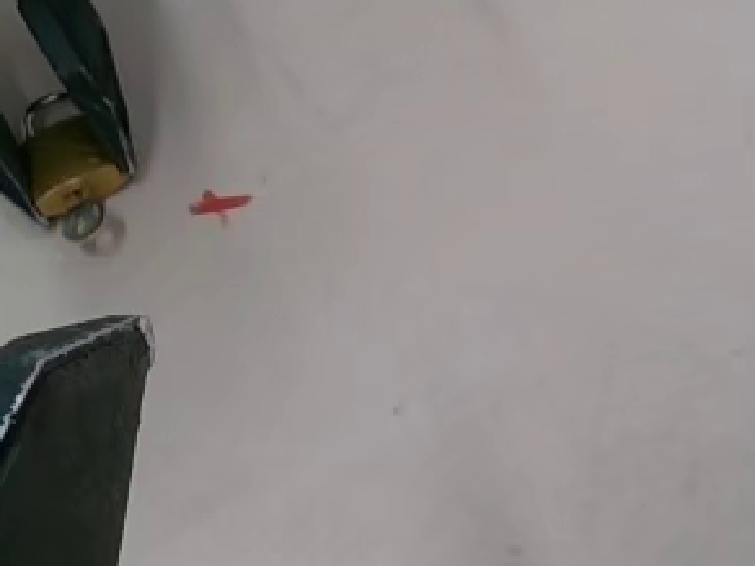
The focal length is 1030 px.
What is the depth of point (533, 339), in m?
0.229
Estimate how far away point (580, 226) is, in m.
0.240
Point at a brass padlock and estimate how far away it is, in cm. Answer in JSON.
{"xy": [73, 174], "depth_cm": 26.6}
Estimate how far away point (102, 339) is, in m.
0.088
